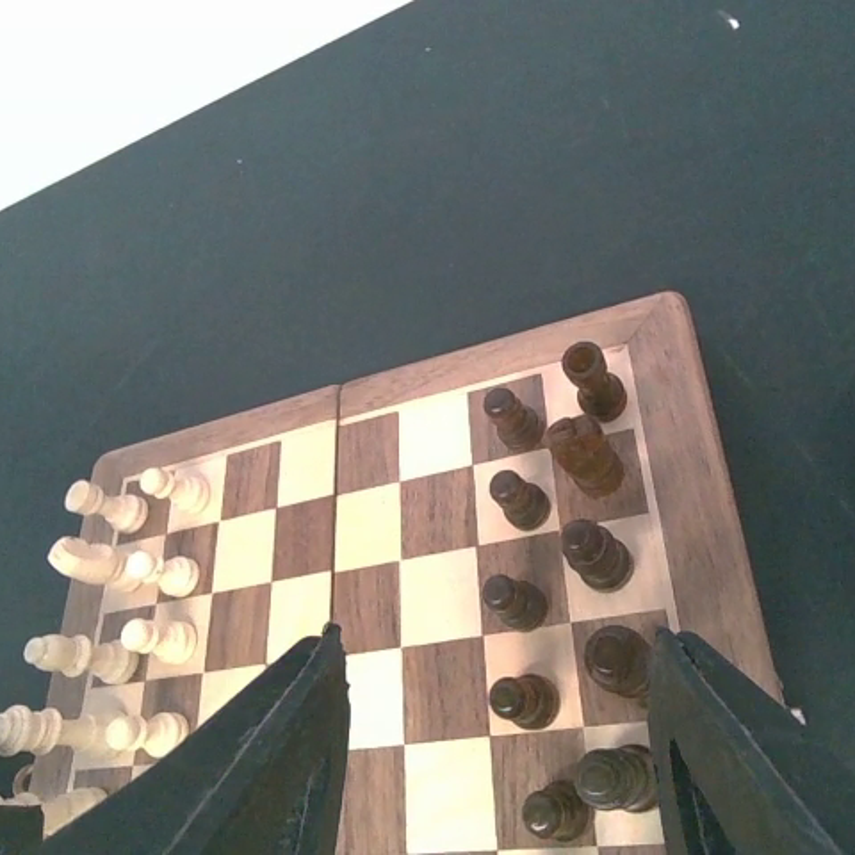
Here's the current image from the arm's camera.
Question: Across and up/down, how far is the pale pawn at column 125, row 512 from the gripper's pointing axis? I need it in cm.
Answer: 16.1cm to the left, 9.4cm down

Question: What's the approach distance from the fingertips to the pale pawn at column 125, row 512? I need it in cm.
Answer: 18.4cm

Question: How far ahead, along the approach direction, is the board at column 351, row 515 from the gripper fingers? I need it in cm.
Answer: 15.3cm

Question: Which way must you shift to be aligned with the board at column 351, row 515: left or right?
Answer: left

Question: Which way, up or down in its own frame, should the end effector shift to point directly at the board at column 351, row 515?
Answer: down

